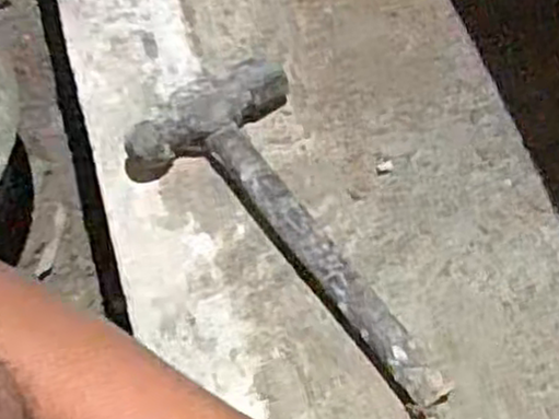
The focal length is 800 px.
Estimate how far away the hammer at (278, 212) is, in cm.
43.0
